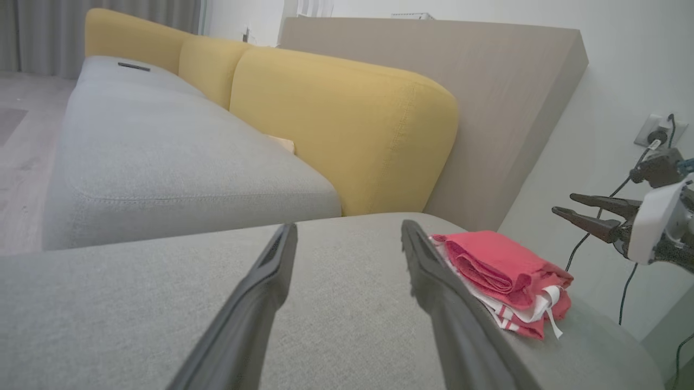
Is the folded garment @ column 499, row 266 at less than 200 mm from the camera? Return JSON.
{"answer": false}

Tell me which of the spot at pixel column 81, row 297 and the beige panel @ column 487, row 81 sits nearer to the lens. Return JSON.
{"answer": "spot at pixel column 81, row 297"}

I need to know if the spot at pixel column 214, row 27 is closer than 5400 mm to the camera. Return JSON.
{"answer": true}

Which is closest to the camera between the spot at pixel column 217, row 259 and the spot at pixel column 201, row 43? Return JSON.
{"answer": "spot at pixel column 217, row 259"}

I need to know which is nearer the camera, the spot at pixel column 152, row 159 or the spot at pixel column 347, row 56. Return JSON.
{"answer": "spot at pixel column 152, row 159"}

